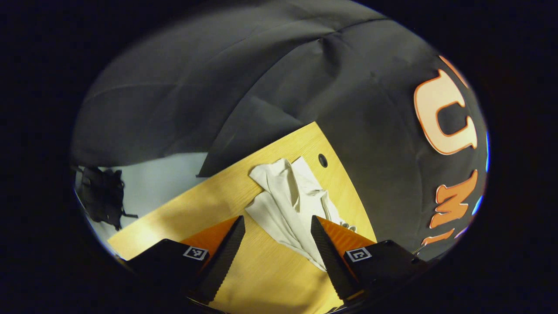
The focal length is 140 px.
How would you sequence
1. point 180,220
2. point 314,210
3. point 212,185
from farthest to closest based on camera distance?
point 314,210 > point 212,185 > point 180,220

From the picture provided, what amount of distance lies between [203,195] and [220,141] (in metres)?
0.410

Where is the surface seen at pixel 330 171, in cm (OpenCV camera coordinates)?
(18.4, 4.9, 48.0)

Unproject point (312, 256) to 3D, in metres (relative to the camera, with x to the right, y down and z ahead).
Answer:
(0.074, 0.248, 0.234)

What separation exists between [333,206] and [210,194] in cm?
32.7

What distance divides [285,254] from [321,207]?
16.4 centimetres

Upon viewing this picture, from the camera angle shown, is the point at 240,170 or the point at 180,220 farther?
the point at 240,170

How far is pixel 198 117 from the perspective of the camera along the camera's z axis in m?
0.445

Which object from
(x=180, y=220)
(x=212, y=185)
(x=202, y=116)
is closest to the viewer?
(x=180, y=220)

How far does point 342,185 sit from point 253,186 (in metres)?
0.377

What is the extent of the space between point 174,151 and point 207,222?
1.984 ft

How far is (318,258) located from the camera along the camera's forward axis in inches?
9.23

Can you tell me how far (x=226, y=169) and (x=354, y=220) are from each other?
49.2 centimetres

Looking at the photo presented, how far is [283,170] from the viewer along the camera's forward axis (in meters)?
0.303

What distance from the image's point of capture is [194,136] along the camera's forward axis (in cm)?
54.5

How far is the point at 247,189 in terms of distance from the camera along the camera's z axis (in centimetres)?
24.8

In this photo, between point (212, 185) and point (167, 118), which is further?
point (167, 118)

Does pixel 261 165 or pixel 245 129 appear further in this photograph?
pixel 245 129

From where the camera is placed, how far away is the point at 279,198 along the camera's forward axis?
9.95 inches

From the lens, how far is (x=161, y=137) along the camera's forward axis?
42.3 cm

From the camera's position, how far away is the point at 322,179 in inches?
16.72

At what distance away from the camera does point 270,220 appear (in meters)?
0.235

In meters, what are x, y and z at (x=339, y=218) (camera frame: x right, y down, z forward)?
(0.188, 0.212, 0.373)
